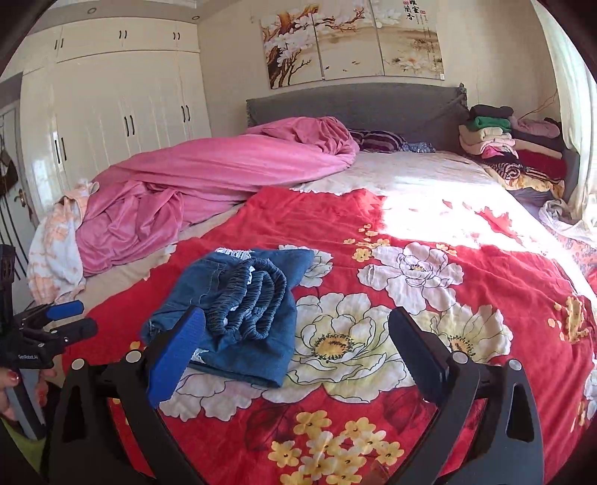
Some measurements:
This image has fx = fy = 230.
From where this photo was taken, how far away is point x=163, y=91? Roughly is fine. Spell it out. Six feet.
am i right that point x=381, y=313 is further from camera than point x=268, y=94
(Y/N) N.
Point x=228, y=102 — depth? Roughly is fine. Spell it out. Eight feet.
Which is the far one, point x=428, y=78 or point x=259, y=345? Point x=428, y=78.
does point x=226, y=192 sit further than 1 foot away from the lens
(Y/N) Y.
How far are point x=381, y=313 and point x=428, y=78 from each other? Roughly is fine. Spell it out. Seven feet.
